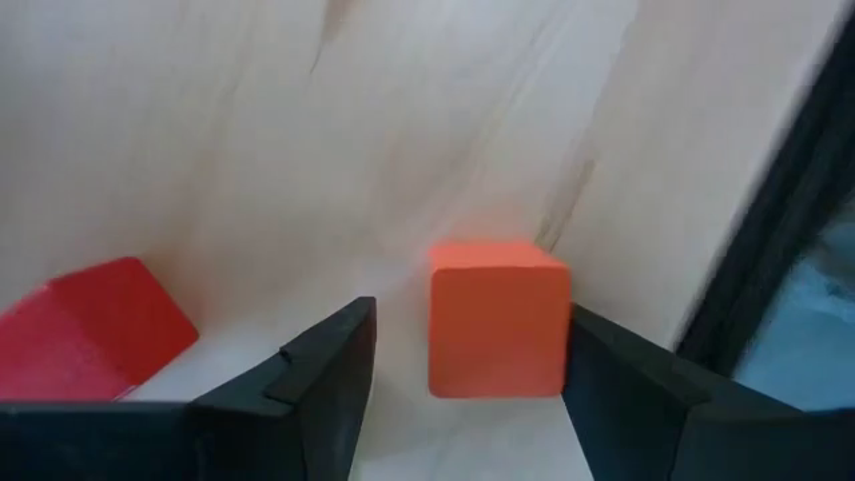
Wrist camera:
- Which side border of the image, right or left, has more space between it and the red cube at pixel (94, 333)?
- right
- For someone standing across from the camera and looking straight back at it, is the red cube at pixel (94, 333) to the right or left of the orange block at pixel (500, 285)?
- right
